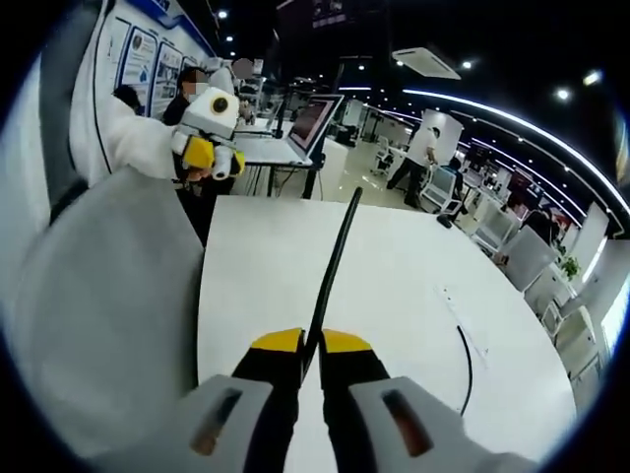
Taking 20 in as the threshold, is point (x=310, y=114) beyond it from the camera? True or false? true
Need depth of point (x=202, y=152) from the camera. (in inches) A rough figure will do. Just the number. 6
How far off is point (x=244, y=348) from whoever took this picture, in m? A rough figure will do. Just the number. 0.28
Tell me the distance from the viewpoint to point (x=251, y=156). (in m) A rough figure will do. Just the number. 0.61
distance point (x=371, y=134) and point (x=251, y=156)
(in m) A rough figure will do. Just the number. 5.63
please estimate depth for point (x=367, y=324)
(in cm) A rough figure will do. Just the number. 37
